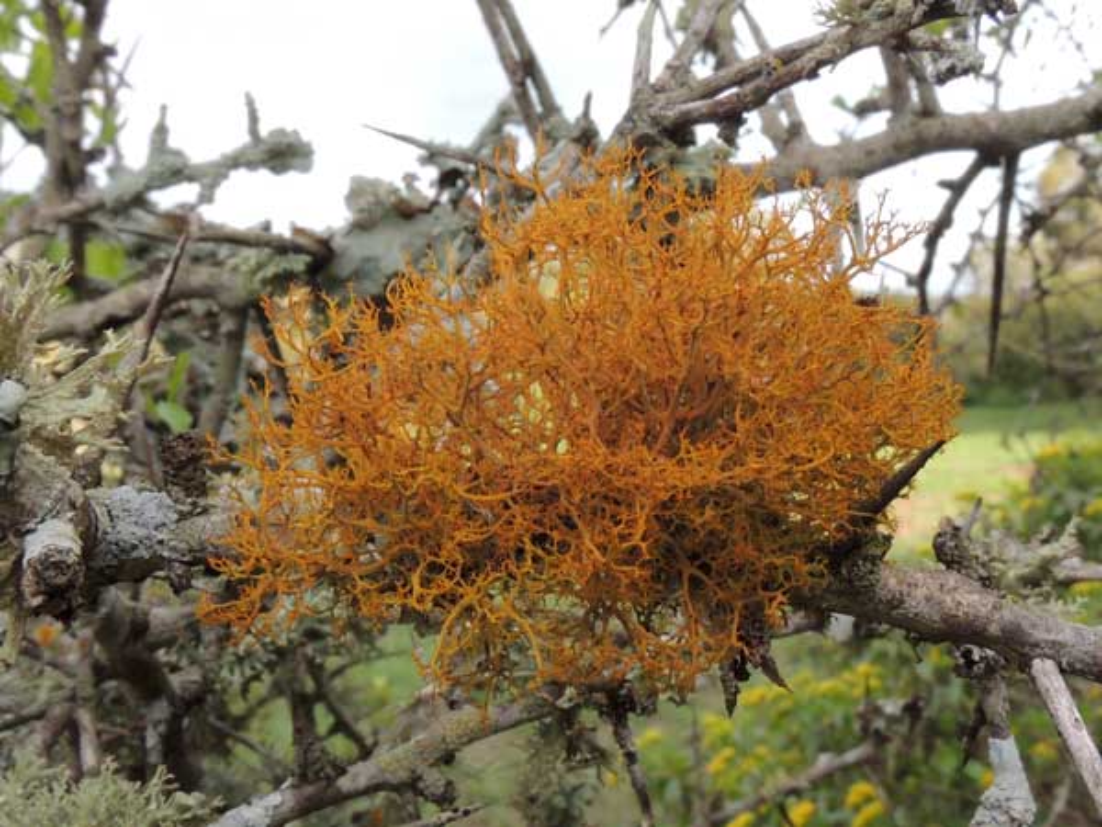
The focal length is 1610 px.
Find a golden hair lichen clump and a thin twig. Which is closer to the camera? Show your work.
Golden hair lichen clump: at (588, 434), depth: about 13.9 cm
Thin twig: at (1001, 256), depth: about 21.7 cm
Comparison: 13.9 < 21.7
Answer: golden hair lichen clump
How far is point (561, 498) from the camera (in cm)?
13.9
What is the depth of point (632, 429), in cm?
14.0
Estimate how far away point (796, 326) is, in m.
0.140
